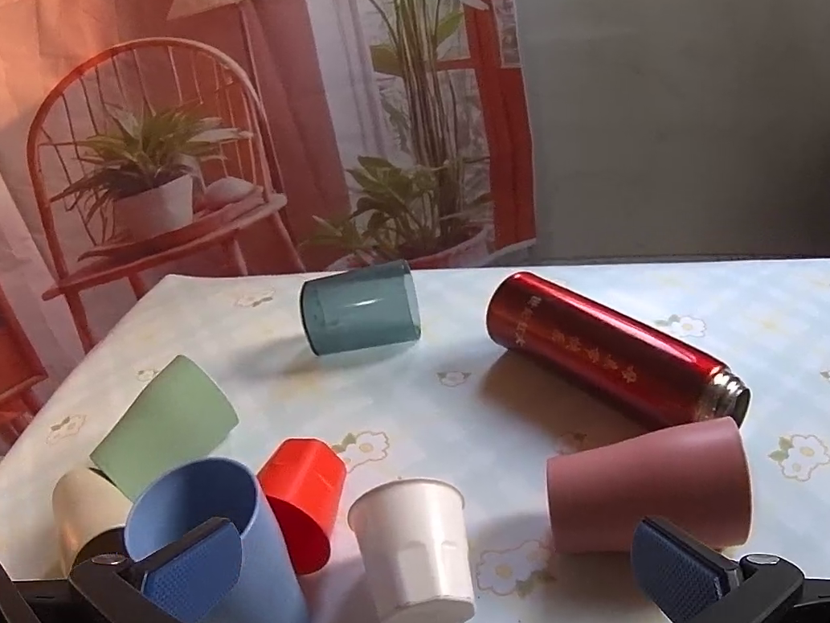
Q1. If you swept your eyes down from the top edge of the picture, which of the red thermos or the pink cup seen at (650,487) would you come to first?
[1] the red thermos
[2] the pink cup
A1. 1

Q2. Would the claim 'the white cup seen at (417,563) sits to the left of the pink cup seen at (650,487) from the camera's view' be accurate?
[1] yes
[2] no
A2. 1

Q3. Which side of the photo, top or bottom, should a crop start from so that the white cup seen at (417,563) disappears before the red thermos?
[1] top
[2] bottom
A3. 2

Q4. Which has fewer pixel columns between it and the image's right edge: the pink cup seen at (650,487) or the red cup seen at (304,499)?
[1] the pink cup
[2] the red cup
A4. 1

